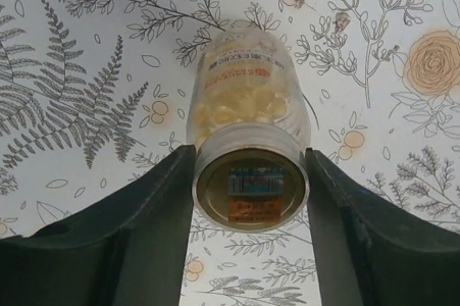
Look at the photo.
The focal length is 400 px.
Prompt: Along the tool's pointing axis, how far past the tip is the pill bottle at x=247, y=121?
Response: 0.6cm

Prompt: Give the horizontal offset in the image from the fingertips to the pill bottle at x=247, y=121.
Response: 0.1cm left

